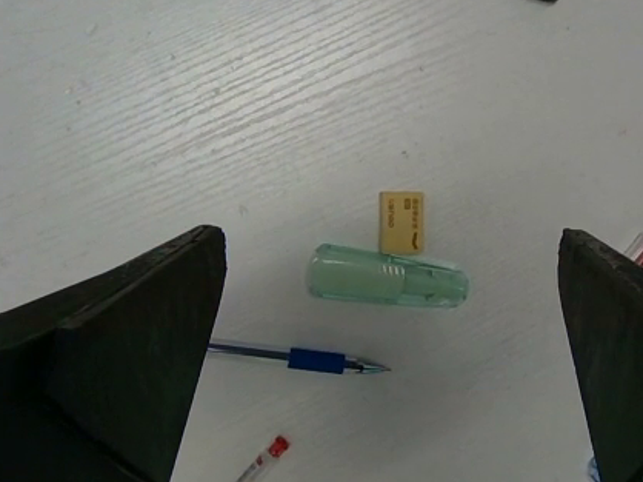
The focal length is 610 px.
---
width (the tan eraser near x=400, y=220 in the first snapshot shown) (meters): 0.02
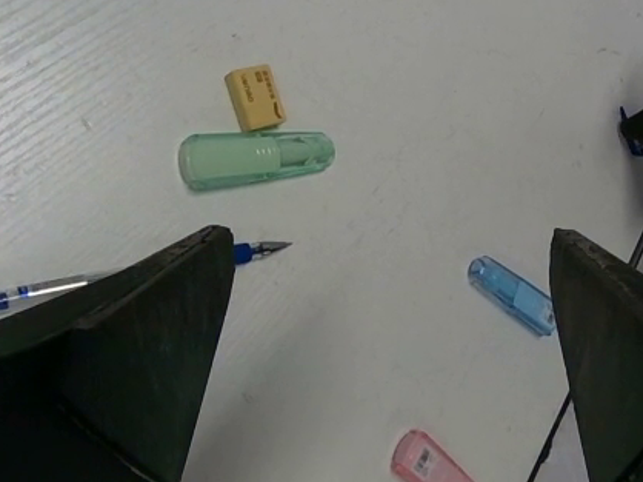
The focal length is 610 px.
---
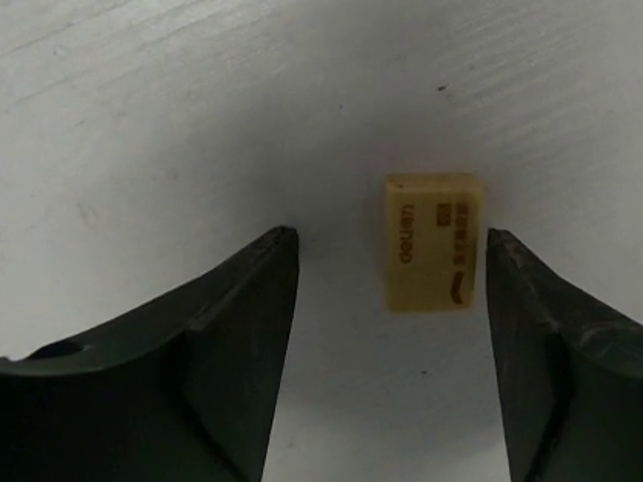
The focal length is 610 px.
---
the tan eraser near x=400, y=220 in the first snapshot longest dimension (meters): 0.03
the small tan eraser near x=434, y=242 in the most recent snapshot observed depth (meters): 0.14
